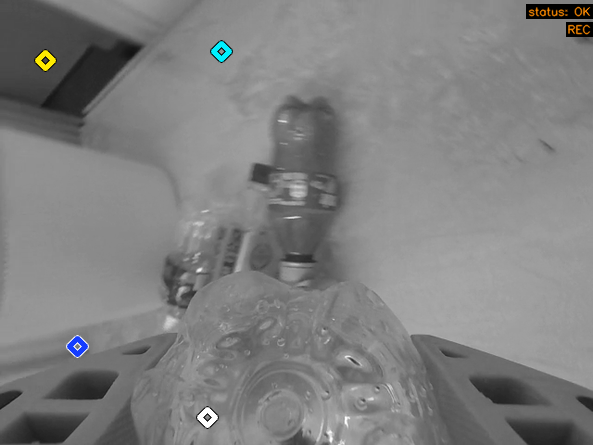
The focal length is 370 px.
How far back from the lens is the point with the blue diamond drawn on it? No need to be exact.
71 centimeters
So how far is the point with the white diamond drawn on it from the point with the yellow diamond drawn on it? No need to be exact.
355 centimeters
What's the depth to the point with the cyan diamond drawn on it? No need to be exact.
47 centimeters
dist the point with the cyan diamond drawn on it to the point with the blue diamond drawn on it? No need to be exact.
62 centimeters
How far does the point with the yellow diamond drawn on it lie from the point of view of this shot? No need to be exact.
278 centimeters
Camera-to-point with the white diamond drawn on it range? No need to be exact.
6 centimeters
